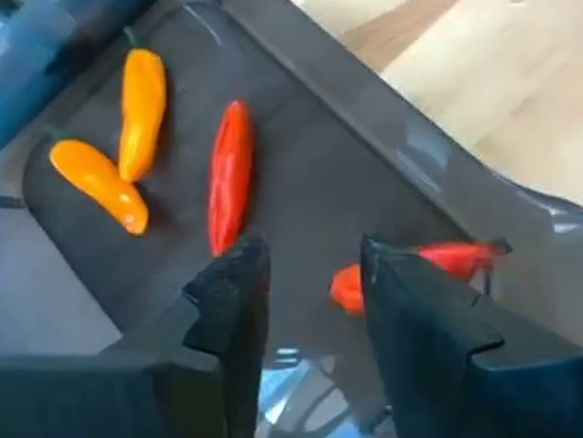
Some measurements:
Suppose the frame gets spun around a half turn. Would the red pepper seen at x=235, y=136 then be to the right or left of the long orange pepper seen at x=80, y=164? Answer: Left.
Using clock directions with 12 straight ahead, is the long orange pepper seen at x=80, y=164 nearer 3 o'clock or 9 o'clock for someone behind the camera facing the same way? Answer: 9 o'clock.
